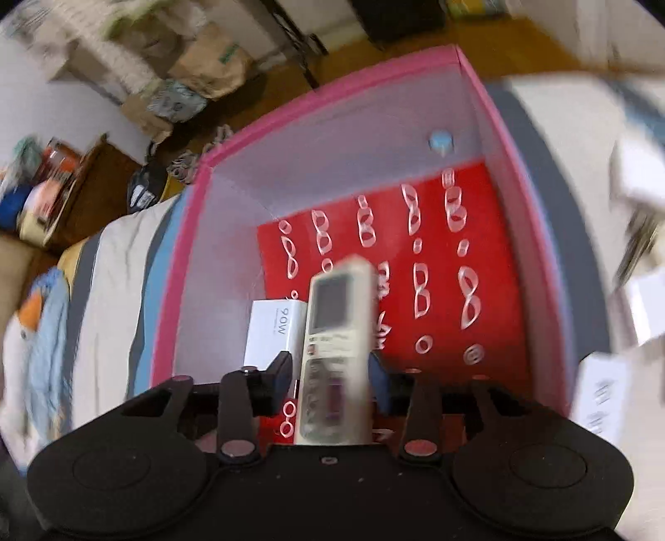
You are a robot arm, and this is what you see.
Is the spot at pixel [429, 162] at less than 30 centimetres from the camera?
yes
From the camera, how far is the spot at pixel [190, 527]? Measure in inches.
Its depth is about 1.4 inches.
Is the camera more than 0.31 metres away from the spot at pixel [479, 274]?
no
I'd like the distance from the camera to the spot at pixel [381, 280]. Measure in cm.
Its depth is about 20.1 centimetres.
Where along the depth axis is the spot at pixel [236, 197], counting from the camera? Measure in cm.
About 25.4 centimetres.
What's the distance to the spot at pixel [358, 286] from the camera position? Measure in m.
Close to 0.199 metres.
